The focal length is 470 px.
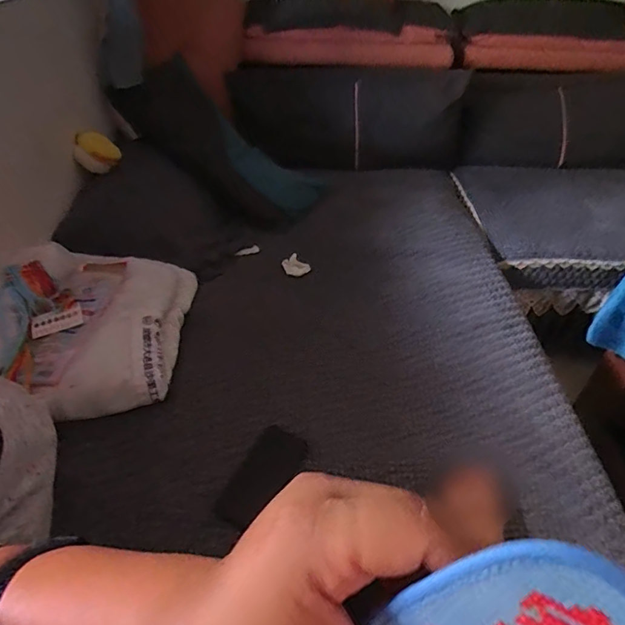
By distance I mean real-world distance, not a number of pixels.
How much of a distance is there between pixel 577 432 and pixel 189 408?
2.233ft

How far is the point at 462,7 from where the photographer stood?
1.782 meters

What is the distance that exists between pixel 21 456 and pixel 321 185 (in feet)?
3.902

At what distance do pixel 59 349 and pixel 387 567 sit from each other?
813 millimetres

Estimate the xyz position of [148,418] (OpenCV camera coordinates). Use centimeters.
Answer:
(-27.7, 17.8, 79.5)

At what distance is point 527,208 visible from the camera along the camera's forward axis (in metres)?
1.525

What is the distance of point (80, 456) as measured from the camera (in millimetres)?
779

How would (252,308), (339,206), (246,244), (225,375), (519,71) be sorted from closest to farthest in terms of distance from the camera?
(225,375)
(252,308)
(246,244)
(339,206)
(519,71)

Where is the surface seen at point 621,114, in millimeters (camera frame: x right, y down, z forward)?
(1197, -769, 1828)

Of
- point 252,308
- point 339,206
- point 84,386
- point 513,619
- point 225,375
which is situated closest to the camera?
point 513,619

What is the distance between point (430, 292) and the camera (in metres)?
1.089

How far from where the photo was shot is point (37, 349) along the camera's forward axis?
2.647 feet

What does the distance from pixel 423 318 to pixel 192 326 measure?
488 millimetres

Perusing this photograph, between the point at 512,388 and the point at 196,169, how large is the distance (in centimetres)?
93.0

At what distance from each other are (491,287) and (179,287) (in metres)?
0.735

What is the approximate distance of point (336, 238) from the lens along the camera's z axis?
3.928 ft

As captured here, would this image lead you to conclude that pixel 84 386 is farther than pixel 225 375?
No

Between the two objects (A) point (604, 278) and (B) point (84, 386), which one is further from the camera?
(A) point (604, 278)

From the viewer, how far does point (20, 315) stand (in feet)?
2.775

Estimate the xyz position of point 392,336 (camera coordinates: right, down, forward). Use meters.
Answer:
(0.162, 0.049, 0.956)

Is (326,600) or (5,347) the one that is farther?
(5,347)

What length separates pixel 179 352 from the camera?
0.911 m

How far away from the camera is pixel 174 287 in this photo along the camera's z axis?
1.007 m
